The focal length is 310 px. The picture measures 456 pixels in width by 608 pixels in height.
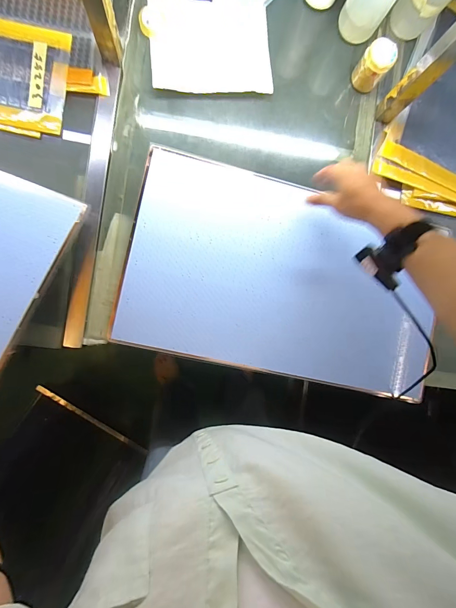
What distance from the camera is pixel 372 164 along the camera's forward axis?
585mm

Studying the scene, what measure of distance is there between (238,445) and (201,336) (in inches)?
9.14

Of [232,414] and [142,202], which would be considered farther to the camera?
[232,414]

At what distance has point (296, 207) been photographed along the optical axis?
0.575 metres

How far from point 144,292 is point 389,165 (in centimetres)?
51.9

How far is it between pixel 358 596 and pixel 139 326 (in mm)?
445

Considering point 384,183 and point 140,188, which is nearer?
point 140,188

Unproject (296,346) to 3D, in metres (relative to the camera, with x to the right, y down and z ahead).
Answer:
(0.126, 0.078, 0.557)

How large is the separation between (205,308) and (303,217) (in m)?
0.251

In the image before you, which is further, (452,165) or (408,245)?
(452,165)

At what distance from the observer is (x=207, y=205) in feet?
1.797

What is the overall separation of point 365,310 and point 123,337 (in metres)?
0.424

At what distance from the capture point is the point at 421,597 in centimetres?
16.3

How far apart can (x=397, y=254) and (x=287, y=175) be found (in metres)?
0.279

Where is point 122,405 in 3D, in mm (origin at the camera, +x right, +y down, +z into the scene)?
(-405, 389, 1171)

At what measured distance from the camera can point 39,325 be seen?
516 millimetres

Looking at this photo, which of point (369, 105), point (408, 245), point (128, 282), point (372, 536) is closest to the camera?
point (372, 536)

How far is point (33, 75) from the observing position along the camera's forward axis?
1.651ft

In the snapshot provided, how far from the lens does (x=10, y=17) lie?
0.504 metres

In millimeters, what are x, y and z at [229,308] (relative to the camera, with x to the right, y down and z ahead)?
(2, 8, 555)

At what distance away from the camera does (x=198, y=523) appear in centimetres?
23.8

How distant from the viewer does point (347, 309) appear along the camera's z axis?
1.794 ft

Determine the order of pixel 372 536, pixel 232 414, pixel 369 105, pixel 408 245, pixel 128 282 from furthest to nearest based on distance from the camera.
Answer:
pixel 232 414 > pixel 369 105 > pixel 128 282 > pixel 408 245 > pixel 372 536
